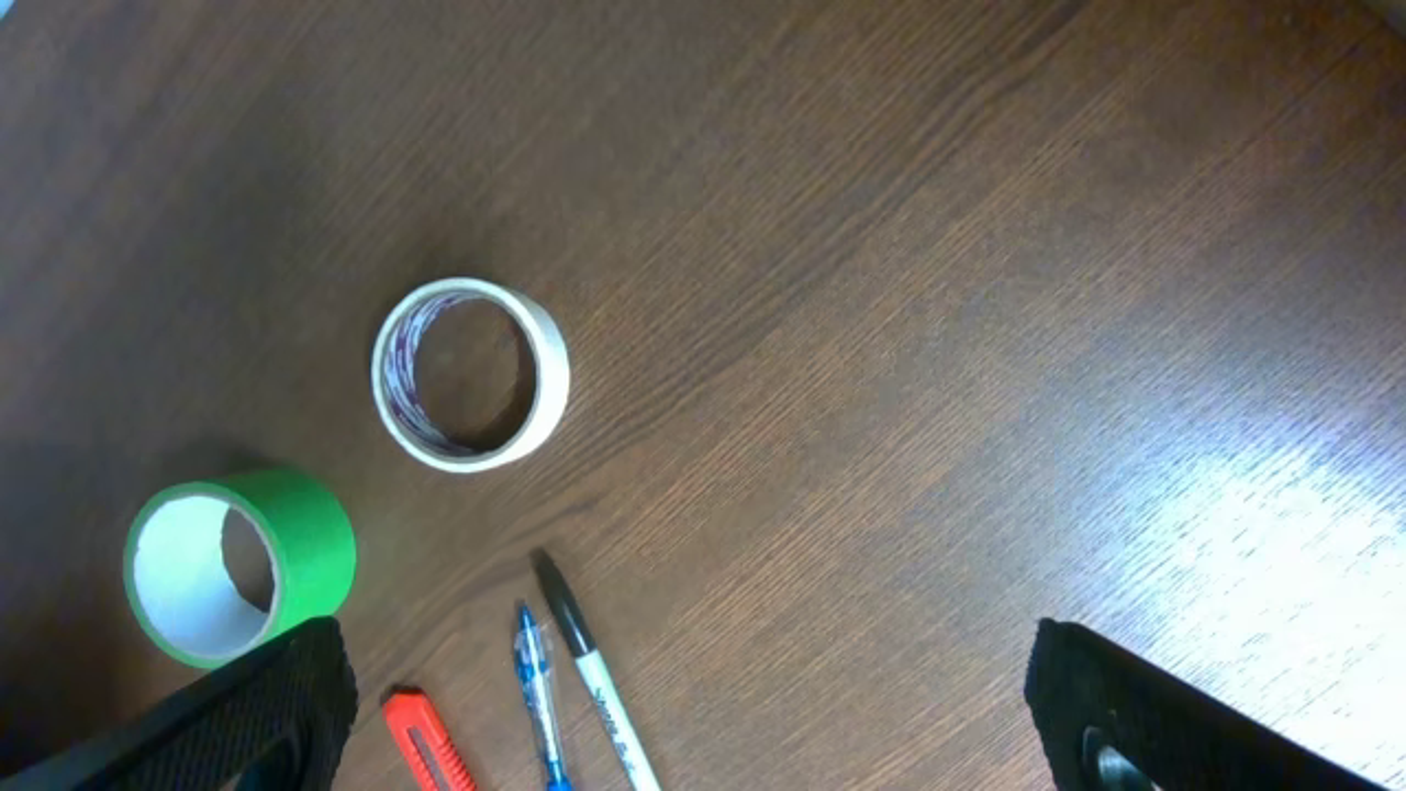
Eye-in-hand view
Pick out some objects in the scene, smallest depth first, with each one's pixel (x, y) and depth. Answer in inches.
white tape roll: [392, 361]; 13.4 in
blue pen: [530, 660]; 13.8 in
green tape roll: [179, 589]; 14.0 in
red box cutter: [420, 737]; 14.3 in

